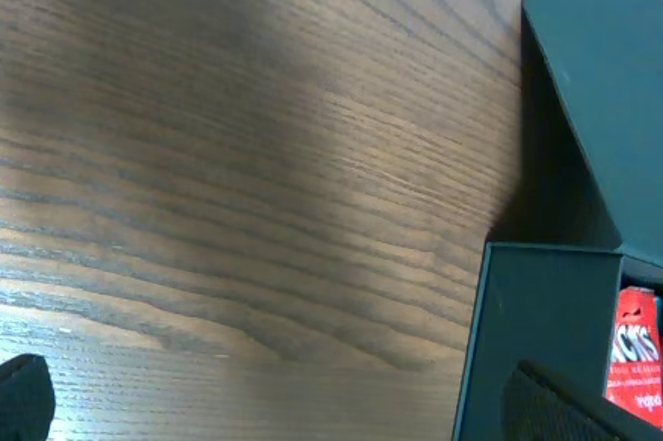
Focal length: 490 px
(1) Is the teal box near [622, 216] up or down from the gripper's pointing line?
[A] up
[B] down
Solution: B
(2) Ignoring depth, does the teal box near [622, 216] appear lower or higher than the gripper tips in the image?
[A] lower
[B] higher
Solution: B
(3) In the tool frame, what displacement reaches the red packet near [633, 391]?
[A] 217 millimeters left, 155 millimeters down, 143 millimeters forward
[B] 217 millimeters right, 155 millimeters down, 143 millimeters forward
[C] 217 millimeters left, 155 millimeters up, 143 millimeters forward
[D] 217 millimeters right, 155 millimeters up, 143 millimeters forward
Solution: B
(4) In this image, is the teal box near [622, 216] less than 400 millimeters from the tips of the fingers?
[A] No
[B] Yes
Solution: B
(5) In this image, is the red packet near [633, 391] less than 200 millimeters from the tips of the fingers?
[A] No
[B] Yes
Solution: A
